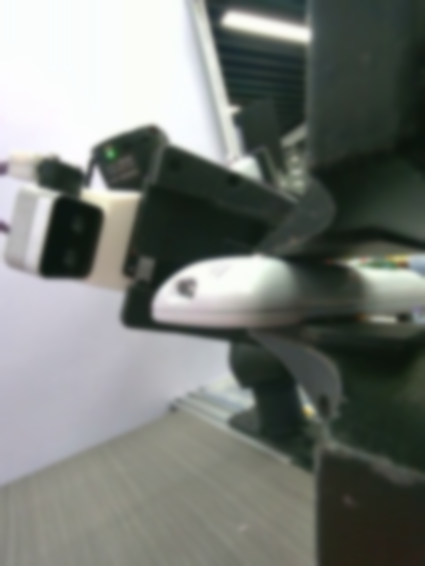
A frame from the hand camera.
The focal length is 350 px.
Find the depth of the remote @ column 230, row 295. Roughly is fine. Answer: Approximately 91 mm.
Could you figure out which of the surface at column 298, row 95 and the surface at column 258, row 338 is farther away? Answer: The surface at column 298, row 95.
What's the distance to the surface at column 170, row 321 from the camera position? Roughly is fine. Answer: Approximately 106 mm.
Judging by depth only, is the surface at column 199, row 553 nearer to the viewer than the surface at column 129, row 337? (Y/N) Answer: Y.
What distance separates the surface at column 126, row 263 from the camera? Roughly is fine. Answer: Approximately 201 mm.
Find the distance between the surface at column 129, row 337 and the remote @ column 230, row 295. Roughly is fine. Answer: Approximately 628 mm.
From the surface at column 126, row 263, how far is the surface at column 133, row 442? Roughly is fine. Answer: Approximately 468 mm.
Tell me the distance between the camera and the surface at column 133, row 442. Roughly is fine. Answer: Approximately 570 mm.
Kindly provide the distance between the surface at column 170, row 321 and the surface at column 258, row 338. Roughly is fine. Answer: Approximately 39 mm.
